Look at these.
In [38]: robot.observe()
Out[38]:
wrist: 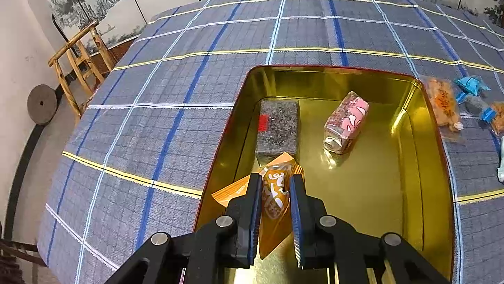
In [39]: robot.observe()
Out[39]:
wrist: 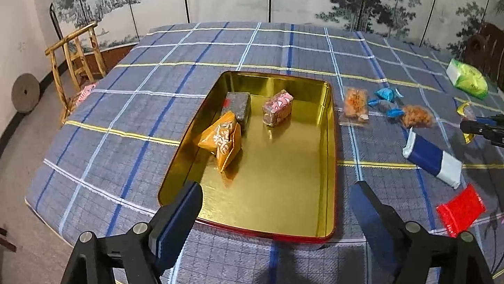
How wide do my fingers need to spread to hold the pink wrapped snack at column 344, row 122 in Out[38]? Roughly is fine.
Something like 0.03 metres.
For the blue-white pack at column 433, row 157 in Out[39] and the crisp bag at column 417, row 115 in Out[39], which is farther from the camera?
The crisp bag lies farther out.
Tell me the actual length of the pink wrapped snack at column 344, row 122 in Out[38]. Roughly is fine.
0.06 metres or so.
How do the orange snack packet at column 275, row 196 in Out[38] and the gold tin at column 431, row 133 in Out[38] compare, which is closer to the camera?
The orange snack packet, it seems.
